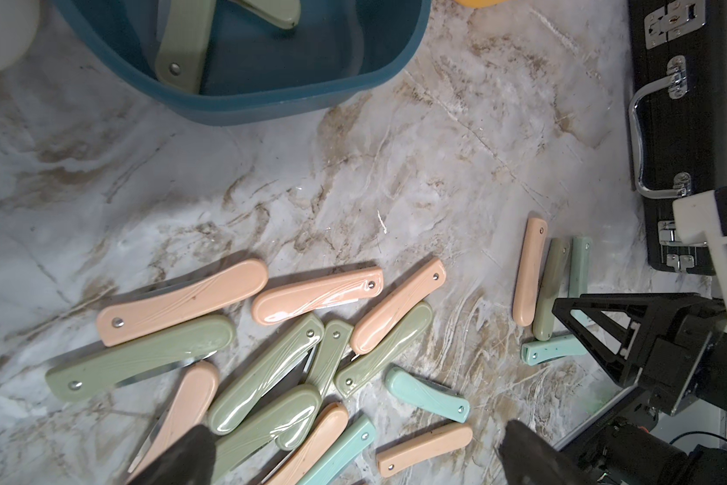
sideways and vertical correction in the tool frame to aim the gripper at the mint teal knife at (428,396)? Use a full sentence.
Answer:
In the tool frame, pointing the fingers straight at the mint teal knife at (428,396) calls for a shift of 6.2 centimeters to the right and 11.9 centimeters down.
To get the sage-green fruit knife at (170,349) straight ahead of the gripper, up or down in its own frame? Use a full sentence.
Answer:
For pointing at the sage-green fruit knife at (170,349), the required vertical shift in the end effector's frame is down.
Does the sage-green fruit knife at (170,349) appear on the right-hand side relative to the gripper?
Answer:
No
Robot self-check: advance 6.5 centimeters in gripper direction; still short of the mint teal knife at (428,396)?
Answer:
Yes
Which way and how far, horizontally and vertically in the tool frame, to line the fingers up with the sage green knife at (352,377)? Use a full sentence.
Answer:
The in-plane displacement from the gripper axis to the sage green knife at (352,377) amounts to 0.4 centimeters to the left and 8.5 centimeters down.
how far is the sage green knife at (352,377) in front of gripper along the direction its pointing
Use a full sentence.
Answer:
Counting only the direction the gripper points, the sage green knife at (352,377) is ahead of the jaw tips by 10.7 centimeters.
